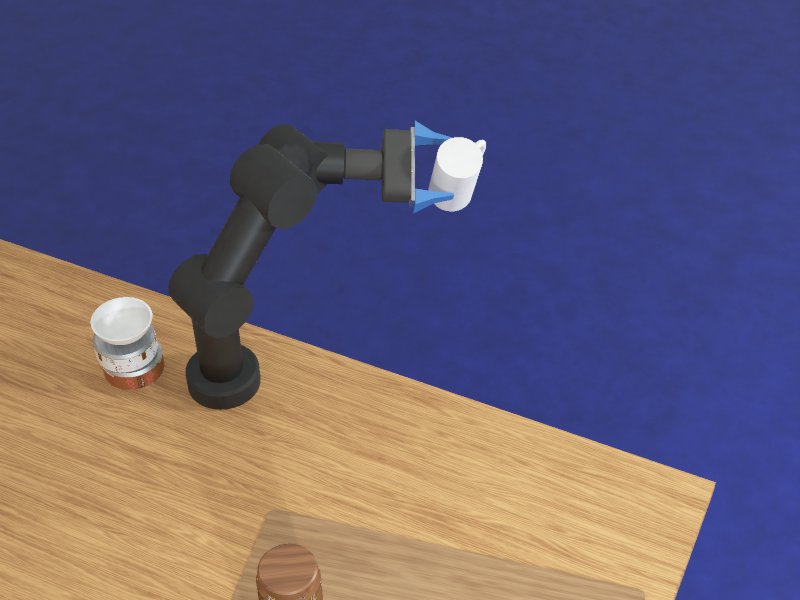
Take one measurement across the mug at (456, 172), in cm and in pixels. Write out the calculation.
True size: about 6.1 cm
Opposite edges: (434, 167), (476, 178)
Size in the image = sqrt((476 - 434)^2 + (178 - 167)^2) = 43 px
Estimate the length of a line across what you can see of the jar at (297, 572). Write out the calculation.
True size: about 6.9 cm
Opposite edges: (257, 572), (320, 572)
Size in the image = 320 - 257 = 63 px
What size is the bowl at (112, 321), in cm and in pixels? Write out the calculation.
True size: about 8.1 cm
Opposite edges: (91, 321), (151, 321)
Size in the image = 151 - 91 = 60 px
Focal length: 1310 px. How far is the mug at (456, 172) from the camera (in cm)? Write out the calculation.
Depth = focal length * true size / size in the image = 1310 * 6.1 / 43 = 185.8 cm
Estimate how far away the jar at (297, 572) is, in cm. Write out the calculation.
Depth = focal length * true size / size in the image = 1310 * 6.9 / 63 = 143.5 cm
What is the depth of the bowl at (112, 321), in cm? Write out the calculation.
Depth = focal length * true size / size in the image = 1310 * 8.1 / 60 = 176.8 cm
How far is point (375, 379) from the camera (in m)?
1.833
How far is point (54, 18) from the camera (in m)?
3.976
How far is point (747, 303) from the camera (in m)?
3.100
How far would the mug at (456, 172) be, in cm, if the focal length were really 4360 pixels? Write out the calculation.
Depth = focal length * true size / size in the image = 4360 * 6.1 / 43 = 618.5 cm
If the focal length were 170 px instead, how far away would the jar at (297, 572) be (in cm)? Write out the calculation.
Depth = focal length * true size / size in the image = 170 * 6.9 / 63 = 18.6 cm
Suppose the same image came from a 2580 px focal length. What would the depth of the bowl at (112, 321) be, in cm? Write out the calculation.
Depth = focal length * true size / size in the image = 2580 * 8.1 / 60 = 348.3 cm
